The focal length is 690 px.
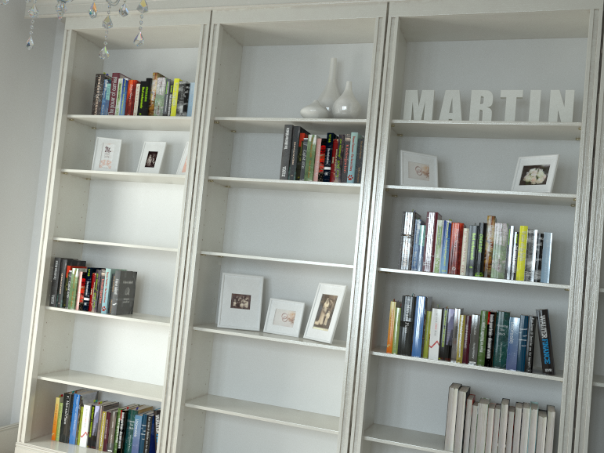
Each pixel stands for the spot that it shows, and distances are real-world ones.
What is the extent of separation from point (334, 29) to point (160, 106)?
1.11 meters

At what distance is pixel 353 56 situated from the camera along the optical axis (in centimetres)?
390

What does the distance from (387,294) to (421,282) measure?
0.19 meters

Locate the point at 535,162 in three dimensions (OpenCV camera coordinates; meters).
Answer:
(1.10, -0.30, 3.33)

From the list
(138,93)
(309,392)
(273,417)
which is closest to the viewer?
(273,417)

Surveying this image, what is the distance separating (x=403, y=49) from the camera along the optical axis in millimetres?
3749

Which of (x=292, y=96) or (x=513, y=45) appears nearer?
(x=513, y=45)

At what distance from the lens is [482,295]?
358 cm

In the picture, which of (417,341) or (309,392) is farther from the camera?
(309,392)

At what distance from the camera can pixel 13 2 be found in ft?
13.7

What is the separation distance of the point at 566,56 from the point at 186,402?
8.68 ft

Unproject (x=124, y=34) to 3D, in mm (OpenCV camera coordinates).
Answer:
(-1058, -1141, 4085)

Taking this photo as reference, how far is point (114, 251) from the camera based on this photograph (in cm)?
427

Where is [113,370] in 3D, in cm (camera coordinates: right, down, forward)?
(-116, 88, 421)

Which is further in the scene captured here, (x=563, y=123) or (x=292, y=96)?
(x=292, y=96)

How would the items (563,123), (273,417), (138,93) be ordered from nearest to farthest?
1. (563,123)
2. (273,417)
3. (138,93)

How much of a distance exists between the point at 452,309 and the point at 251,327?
1.09 m

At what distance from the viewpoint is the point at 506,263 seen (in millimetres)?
3284

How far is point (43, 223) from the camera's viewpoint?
4003 mm

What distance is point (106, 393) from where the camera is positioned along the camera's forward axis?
4207 millimetres

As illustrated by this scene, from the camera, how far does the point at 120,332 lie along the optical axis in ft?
13.8

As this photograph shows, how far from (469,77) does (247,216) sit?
1434 mm

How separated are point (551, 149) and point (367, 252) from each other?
1.07m
